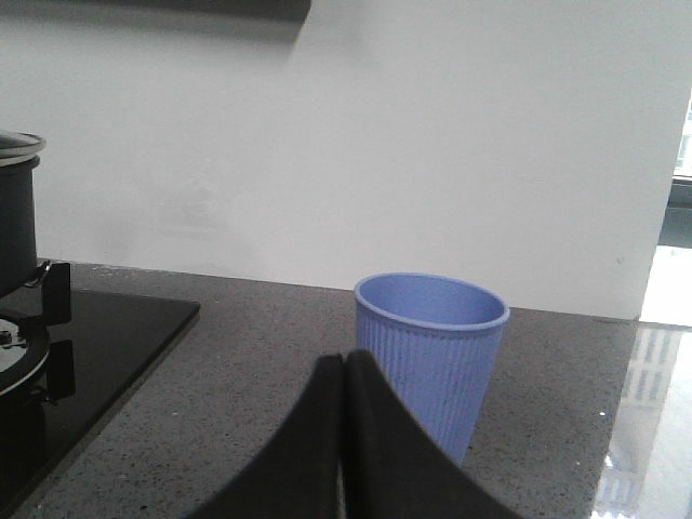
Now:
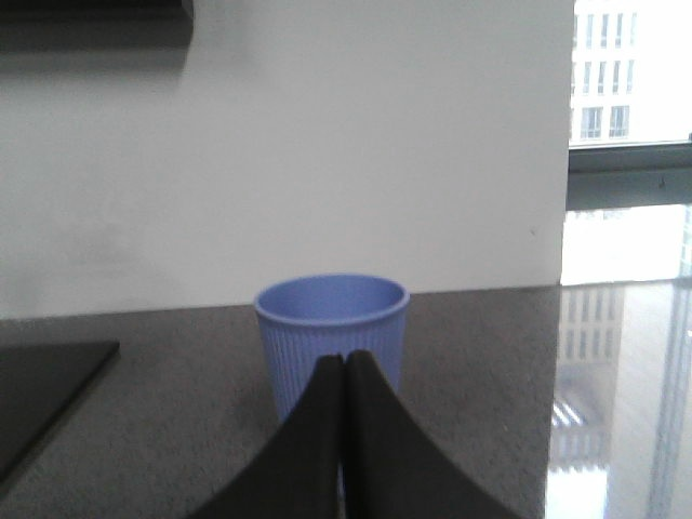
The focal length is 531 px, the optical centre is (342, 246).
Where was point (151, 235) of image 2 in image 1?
[239, 206]
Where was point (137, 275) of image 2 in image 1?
[220, 242]
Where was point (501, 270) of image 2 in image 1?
[579, 296]
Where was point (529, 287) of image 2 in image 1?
[606, 317]
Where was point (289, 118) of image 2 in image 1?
[390, 111]
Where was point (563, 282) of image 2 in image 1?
[641, 319]
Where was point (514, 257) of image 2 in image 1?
[595, 285]
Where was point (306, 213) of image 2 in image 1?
[391, 208]
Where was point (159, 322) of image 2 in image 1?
[235, 291]
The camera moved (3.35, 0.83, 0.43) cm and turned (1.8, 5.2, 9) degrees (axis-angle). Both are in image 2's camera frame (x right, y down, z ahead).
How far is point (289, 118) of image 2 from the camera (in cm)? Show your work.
In image 1: (390, 111)
Lens distortion: small
With the camera's turn undone = (390, 111) rotated by (-1.8, -5.2, -9) degrees = (322, 127)
Parallax in x = 322 - 289 = 33 px
Pixels from centre = 322 - 342 = -20 px
Depth = (focal length * move right - pixels from centre * move ahead) / parallax = (531 * 3.35 - (-20) * 0.43) / 33 = (1778.85 - (-8.6)) / 33 = 1787.45 / 33 = 54.2 cm
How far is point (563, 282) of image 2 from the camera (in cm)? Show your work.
In image 1: (641, 319)
Lens distortion: small
With the camera's turn undone = (641, 319) rotated by (-1.8, -5.2, -9) degrees = (590, 290)
Parallax in x = 590 - 563 = 27 px
Pixels from centre = 590 - 342 = 248 px
Depth = (focal length * move right - pixels from centre * move ahead) / parallax = (531 * 3.35 - 248 * 0.43) / 27 = (1778.85 - 106.64) / 27 = 1672.21 / 27 = 61.9 cm
